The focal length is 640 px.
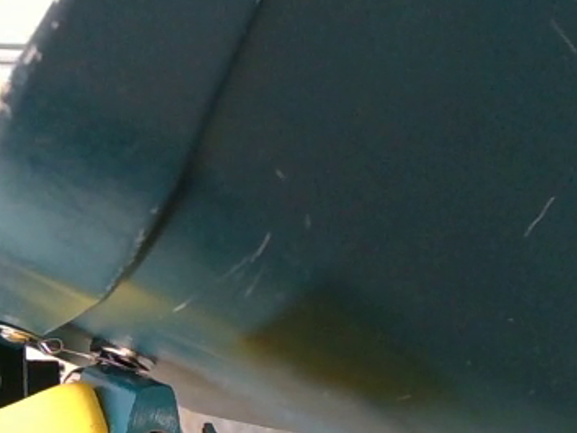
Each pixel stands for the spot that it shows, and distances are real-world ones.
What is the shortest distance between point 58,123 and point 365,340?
3.9cm

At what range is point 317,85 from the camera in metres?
0.06

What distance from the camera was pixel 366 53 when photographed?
6.7 cm

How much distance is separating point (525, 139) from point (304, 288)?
0.106 feet

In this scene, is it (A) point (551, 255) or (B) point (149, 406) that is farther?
(B) point (149, 406)

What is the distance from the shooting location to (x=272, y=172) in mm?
60

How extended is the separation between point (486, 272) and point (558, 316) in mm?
12

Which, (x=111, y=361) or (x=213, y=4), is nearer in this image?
(x=213, y=4)

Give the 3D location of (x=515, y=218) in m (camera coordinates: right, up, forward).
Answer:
(0.026, 0.000, 0.073)

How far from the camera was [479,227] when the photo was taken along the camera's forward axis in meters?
0.07

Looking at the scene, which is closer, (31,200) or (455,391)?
(31,200)

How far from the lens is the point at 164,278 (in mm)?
61

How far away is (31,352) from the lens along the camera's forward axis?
8.32 inches

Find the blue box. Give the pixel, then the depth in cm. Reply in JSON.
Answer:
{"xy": [424, 142], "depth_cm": 6.9}

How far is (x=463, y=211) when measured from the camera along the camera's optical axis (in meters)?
0.07

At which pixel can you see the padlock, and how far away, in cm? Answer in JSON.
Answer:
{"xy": [133, 420], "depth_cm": 11.1}

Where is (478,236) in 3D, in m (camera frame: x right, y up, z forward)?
(0.021, -0.002, 0.071)

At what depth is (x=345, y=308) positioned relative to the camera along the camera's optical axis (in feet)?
0.22
